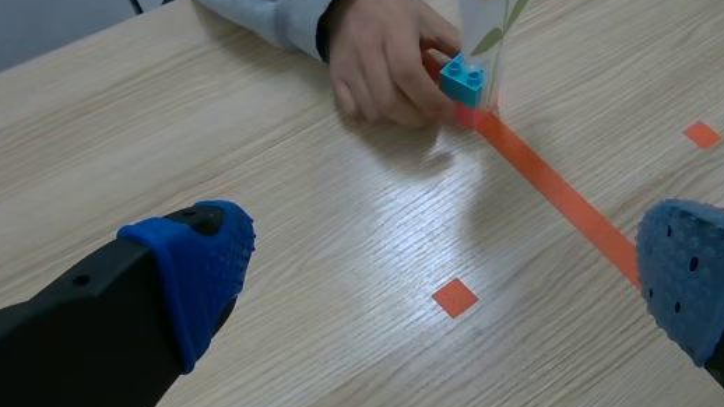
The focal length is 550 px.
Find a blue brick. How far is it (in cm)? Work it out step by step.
Position in the image: (460, 80)
Opposite edges: (445, 67), (481, 96)
Span in the image = sqrt((481 - 445)^2 + (96 - 67)^2) = 46 px
Physical span ≈ 3.3 cm
Depth = focal length * physical span / span in the image = 550 * 3.3 / 46 = 39.5 cm
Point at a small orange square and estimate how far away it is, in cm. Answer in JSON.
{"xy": [454, 297], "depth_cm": 33.1}
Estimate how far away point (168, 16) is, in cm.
49.7
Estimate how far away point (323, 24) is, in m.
0.43
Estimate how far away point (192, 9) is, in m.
0.50
